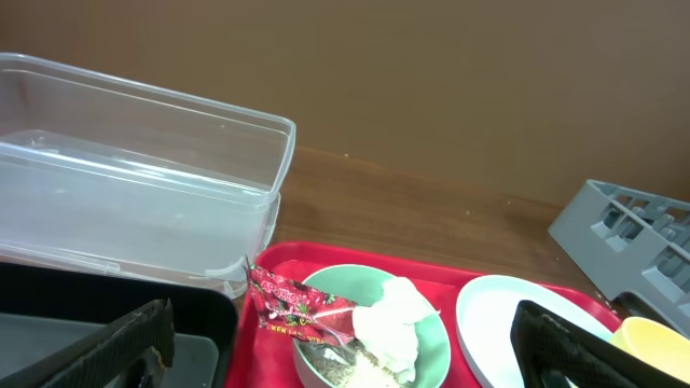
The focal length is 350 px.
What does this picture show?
A robot gripper faces a wooden table holding a red tray with a bowl of trash, a white dish and a yellow cup, with plastic containers on the left and a grey rack on the right.

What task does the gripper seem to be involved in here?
It seems to be clearing used dishes and trash from a tray.

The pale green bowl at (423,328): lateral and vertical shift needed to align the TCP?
It needs 0.063 m to the right and 0.147 m down.

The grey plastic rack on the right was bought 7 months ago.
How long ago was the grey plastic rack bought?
The grey plastic rack was bought 7 months ago.

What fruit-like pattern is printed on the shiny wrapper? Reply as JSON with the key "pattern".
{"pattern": "strawberries"}

